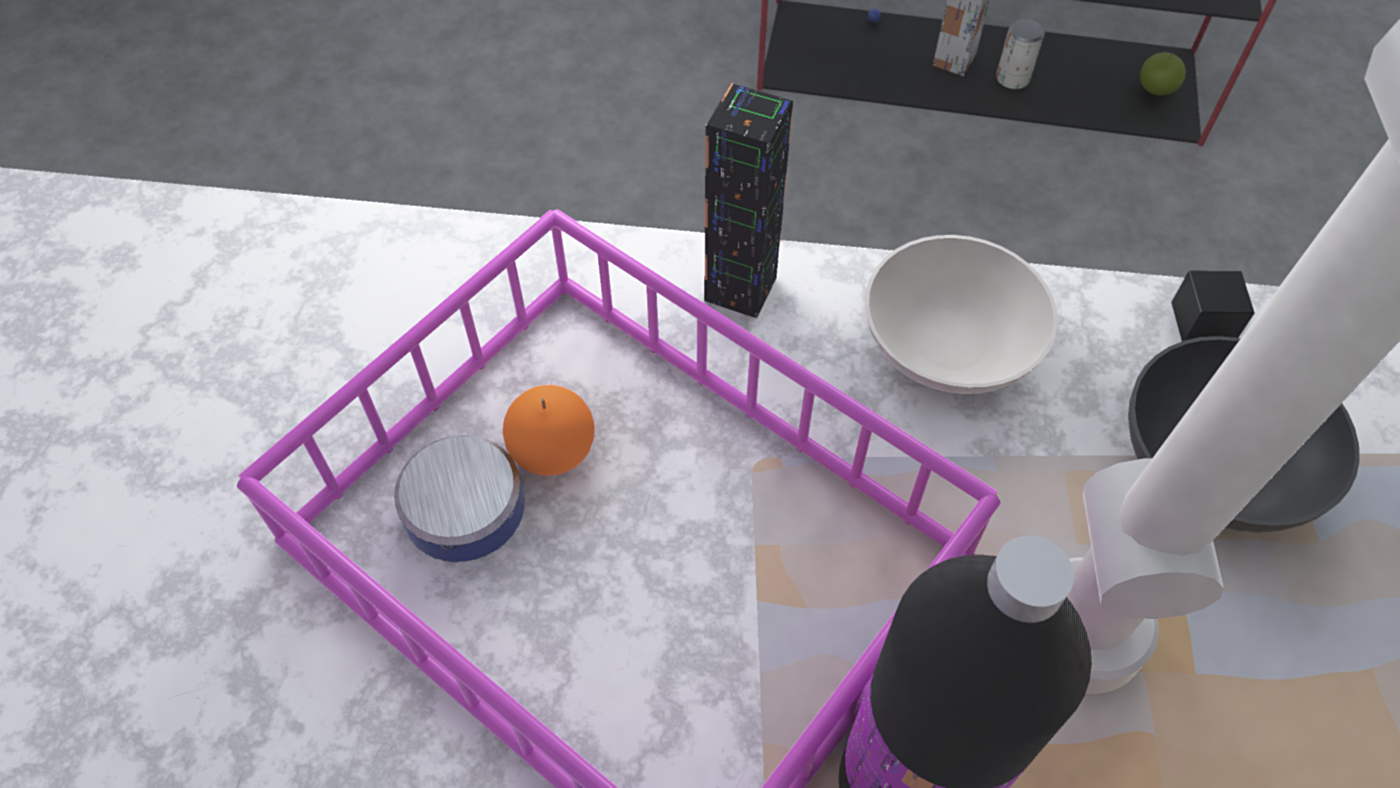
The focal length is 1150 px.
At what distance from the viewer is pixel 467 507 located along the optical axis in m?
0.772

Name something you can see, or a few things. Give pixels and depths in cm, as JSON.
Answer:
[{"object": "bowl", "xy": [960, 313], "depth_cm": 90.2}, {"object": "bottle", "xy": [972, 673], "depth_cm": 47.7}]

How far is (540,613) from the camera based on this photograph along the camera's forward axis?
768mm

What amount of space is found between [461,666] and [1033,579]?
346 mm

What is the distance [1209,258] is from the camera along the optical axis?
204.0cm

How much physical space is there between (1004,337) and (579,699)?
0.420 metres

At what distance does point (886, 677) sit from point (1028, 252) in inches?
64.53

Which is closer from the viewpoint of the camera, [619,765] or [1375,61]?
[1375,61]

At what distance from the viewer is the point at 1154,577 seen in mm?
604

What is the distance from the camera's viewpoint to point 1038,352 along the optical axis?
0.848 m

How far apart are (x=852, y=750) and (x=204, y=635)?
429 mm

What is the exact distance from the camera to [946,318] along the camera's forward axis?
0.899m

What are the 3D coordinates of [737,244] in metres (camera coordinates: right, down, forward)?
(0.027, -0.109, 0.840)

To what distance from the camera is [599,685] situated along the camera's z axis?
2.432 ft

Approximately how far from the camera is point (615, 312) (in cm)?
88.9

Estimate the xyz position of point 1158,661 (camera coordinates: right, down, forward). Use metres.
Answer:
(0.299, 0.174, 0.751)

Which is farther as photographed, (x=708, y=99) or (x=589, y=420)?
(x=708, y=99)

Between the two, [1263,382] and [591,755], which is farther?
[591,755]
